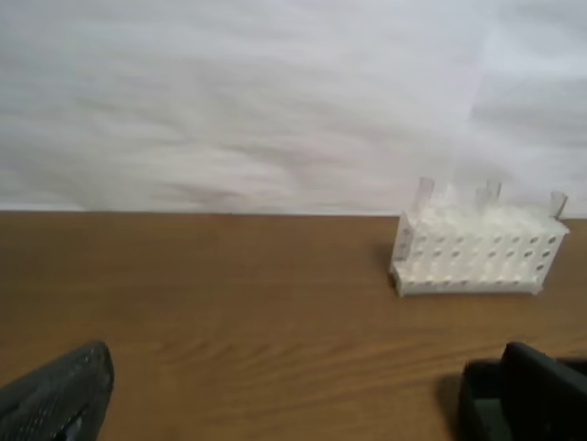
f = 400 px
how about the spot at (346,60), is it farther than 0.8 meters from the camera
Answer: No.
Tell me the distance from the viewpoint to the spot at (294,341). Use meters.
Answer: 0.394 meters.
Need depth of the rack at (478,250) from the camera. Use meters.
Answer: 0.439 meters.
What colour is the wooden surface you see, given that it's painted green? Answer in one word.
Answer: Brown
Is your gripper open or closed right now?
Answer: It's open.
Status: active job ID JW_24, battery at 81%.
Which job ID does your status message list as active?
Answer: JW_24
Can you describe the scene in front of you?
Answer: I see a brown wooden surface with a pale, slightly creased backdrop behind it. A white rack with rows of holes stands towards the right, with a few clear pieces sticking up from it. Dark gripper fingers show at the lower corners, and there is a black object at the lower right.
